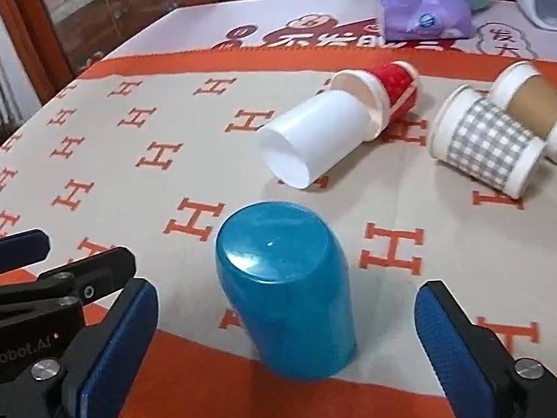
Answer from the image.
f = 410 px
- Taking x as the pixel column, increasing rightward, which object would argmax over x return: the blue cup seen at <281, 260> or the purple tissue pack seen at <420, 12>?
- the purple tissue pack
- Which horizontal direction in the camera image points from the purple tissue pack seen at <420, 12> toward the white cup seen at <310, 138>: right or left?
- left
